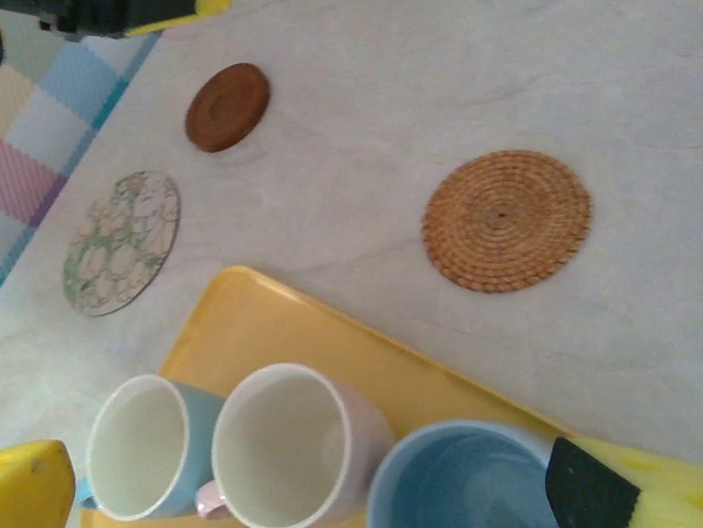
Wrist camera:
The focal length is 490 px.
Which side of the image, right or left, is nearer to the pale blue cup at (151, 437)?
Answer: Left
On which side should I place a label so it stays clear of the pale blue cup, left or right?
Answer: Right
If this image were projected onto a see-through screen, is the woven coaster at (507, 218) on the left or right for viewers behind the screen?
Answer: Left
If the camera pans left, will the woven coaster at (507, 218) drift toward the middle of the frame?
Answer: No
